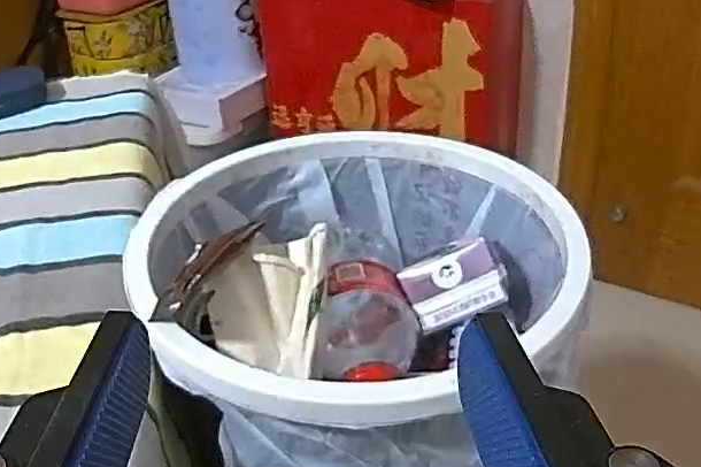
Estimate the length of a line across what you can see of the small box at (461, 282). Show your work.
True size ~ 5.2 cm
Edges: (410, 305), (503, 264)
Size in the image = sqrt((503 - 410)**2 + (305 - 264)**2) = 102 px
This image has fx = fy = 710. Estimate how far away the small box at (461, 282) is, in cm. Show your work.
Distance from the camera = focal length * true size / size in the image = 710 * 5.2 / 102 = 36.2 cm
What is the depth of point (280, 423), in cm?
27.3
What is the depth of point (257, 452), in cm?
29.2
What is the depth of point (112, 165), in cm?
46.8
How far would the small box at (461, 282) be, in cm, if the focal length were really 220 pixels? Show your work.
Distance from the camera = focal length * true size / size in the image = 220 * 5.2 / 102 = 11.2 cm
